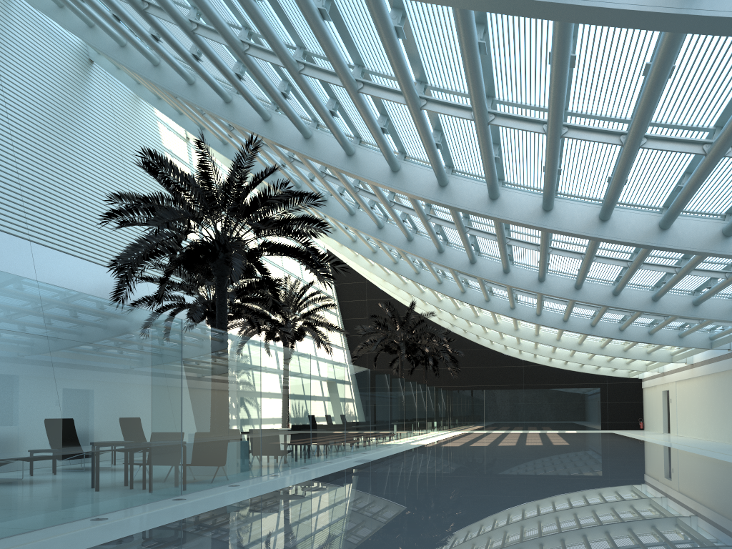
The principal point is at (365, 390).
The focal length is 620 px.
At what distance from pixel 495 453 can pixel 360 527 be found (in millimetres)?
12703

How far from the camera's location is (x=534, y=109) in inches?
319

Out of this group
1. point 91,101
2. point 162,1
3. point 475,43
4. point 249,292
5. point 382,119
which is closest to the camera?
point 475,43

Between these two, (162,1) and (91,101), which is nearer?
(162,1)

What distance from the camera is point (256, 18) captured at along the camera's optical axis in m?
7.67

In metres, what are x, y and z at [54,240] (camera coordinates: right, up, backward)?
(-8.40, 4.05, -16.82)

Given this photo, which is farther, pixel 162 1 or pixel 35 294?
pixel 162 1

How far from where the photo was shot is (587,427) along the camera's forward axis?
38.5 m

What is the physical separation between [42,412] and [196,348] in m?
3.32

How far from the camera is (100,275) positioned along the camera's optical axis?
18395 millimetres

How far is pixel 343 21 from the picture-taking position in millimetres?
7631

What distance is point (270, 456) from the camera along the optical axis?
12481 mm

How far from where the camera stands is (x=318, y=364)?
15.4 metres

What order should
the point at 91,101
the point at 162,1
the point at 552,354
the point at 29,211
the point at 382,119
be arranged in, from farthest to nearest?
1. the point at 552,354
2. the point at 91,101
3. the point at 29,211
4. the point at 382,119
5. the point at 162,1

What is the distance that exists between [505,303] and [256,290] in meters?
9.08

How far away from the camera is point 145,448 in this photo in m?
8.44

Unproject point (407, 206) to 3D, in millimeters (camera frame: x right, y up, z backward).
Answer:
(966, 4313, -14645)

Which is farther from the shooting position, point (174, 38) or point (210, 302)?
point (210, 302)

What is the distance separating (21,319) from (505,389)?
117 ft

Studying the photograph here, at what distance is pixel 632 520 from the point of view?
23.2 ft

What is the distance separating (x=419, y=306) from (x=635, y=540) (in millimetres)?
30748

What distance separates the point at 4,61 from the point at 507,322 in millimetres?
21037

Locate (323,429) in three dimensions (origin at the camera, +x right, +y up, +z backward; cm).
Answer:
(-107, -98, -1570)
